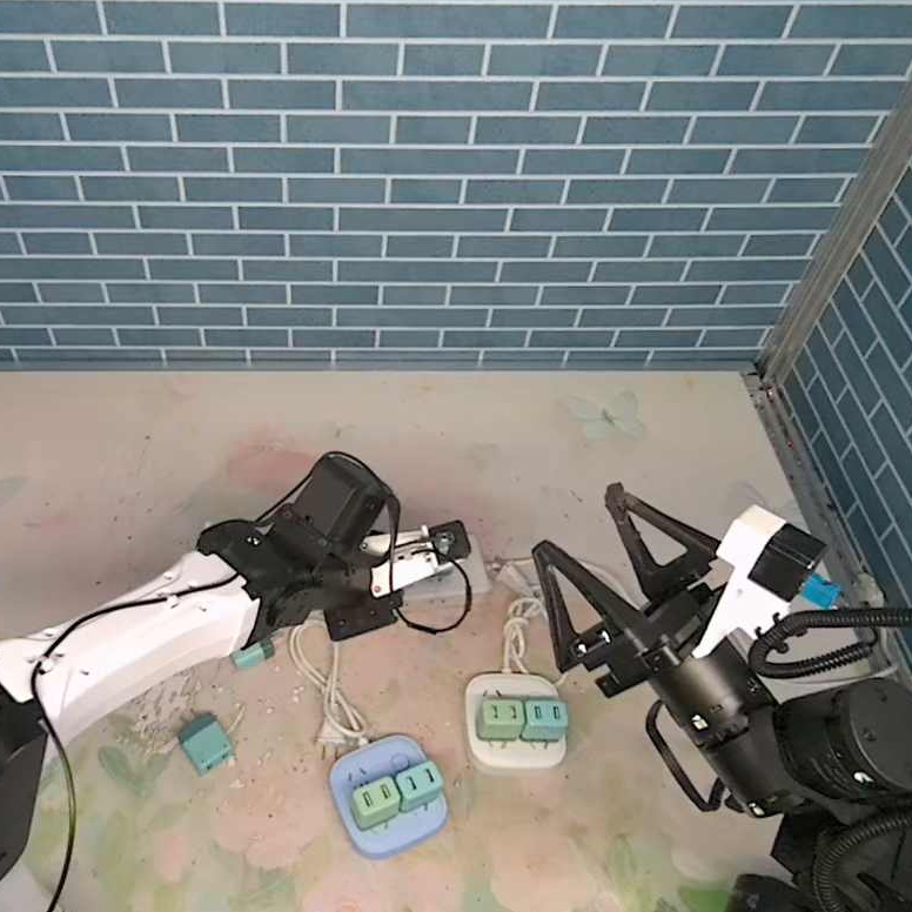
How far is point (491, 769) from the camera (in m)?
0.862
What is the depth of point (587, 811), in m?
0.852
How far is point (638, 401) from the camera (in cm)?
121.0
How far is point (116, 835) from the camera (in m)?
0.839
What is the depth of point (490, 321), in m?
1.214
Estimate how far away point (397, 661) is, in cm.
95.1
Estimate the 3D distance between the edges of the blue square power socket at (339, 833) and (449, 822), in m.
0.105
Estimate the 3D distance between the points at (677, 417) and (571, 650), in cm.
77.6
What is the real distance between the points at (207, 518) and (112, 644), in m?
0.562
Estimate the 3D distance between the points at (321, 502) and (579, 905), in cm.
46.9
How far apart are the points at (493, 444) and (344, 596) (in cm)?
48.9
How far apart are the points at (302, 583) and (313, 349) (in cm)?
67.1
